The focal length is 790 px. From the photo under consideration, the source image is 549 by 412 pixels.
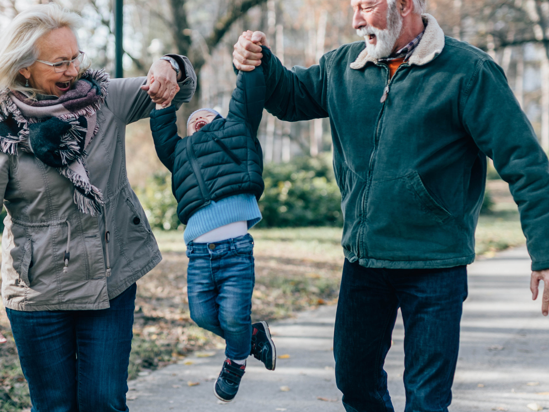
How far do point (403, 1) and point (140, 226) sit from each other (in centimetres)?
136

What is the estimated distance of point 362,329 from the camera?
3199 millimetres

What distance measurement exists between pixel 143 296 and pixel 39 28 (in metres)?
5.88

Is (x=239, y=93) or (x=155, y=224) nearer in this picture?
(x=239, y=93)

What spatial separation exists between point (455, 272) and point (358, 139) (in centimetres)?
62

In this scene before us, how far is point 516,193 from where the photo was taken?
9.46 ft

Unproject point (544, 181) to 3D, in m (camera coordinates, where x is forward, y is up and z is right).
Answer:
(2.85, 0.09, 0.94)

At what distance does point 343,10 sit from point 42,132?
1238 inches

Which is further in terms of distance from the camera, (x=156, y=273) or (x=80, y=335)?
(x=156, y=273)

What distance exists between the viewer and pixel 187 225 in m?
3.68

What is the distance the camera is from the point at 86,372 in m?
2.98

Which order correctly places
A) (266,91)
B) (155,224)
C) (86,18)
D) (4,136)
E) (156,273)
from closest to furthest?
(4,136), (266,91), (156,273), (155,224), (86,18)

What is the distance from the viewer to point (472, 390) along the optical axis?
551cm

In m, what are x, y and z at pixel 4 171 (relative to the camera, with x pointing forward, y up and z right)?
(2.86, 0.13, -1.01)

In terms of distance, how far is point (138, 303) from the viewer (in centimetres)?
803

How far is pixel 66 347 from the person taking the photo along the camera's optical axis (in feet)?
9.89

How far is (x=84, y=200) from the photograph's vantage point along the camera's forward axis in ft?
9.60

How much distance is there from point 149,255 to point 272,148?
45.6m

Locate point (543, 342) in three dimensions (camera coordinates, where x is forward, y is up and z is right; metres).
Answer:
(6.97, -1.16, 2.28)

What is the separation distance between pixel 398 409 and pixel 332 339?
202 centimetres

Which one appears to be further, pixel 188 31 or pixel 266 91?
pixel 188 31

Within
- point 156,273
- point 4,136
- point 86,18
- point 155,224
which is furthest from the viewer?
point 86,18

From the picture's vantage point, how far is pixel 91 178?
3012 millimetres
